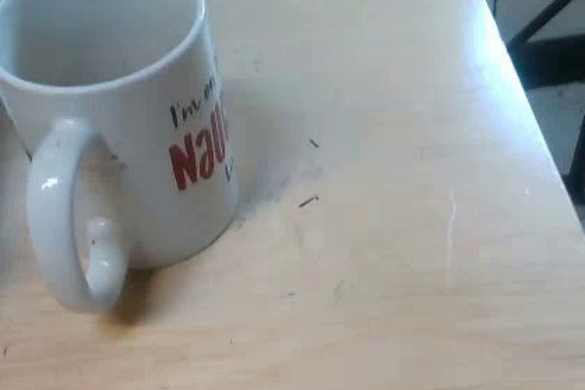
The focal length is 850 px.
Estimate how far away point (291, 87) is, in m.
0.42
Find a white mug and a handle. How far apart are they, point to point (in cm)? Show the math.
White mug: pixel (98, 53), depth ≈ 35.8 cm
Handle: pixel (90, 290), depth ≈ 31.0 cm
Difference across the image ≈ 10.0 cm
Depth difference = 35.8 − 31.0 = 4.8 cm
Distance = √(difference across the image² + depth difference²) = √(10.0² + 4.8²) = 11.1 cm
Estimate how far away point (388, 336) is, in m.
0.33
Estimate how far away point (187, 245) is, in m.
0.35
